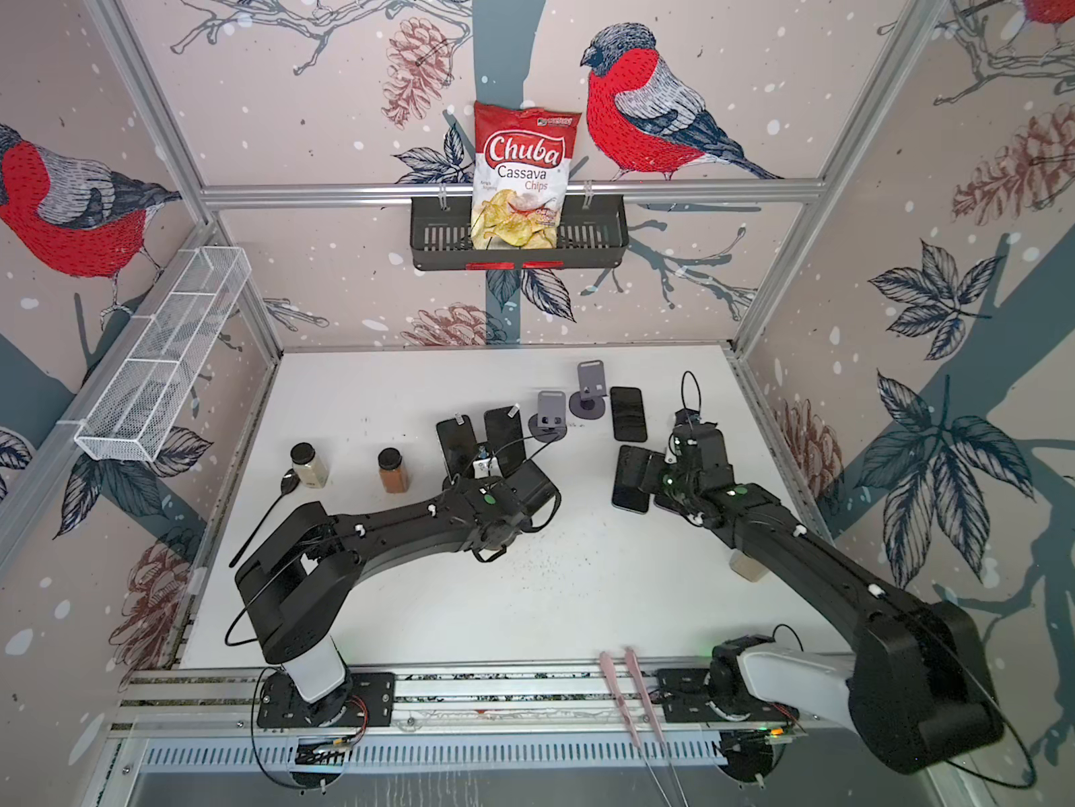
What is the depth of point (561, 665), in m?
0.790
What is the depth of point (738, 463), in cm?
102.3
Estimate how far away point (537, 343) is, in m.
1.278
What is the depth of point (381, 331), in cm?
124.0
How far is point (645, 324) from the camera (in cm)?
123.2
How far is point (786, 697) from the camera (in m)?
0.576
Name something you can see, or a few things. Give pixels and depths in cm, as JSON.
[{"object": "black-lid brown spice jar", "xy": [390, 459], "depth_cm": 90.8}, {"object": "pink chopstick", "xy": [633, 658], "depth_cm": 79.4}]
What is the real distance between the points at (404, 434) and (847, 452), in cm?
87.7
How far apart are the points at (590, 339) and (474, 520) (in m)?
0.789
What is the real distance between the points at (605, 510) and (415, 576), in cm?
38.0
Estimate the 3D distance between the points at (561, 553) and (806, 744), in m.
0.428
